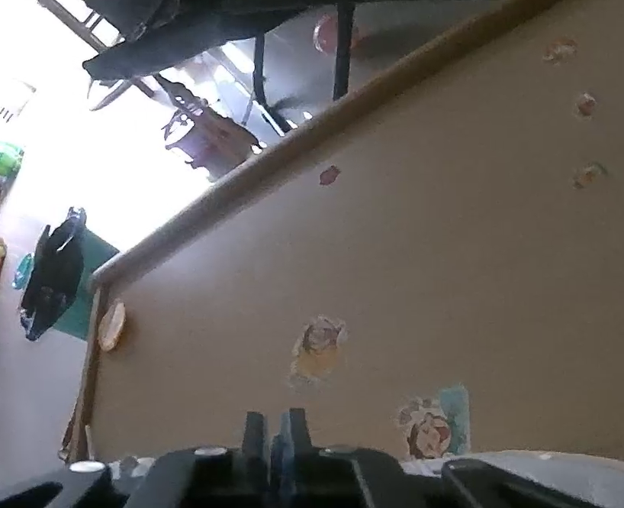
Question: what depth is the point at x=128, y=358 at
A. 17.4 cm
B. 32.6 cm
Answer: B

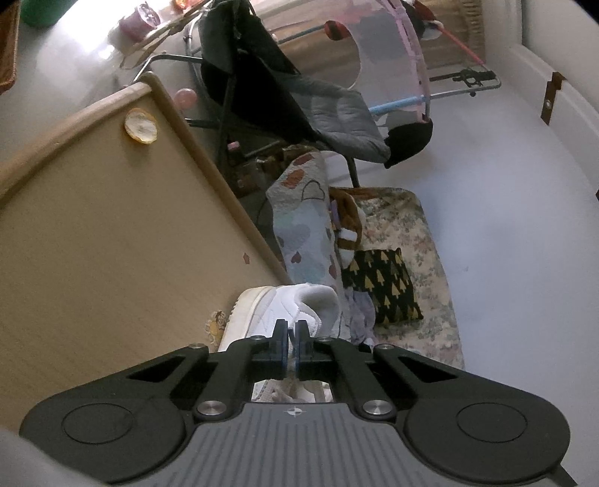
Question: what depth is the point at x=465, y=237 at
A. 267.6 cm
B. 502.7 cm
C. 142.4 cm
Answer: C

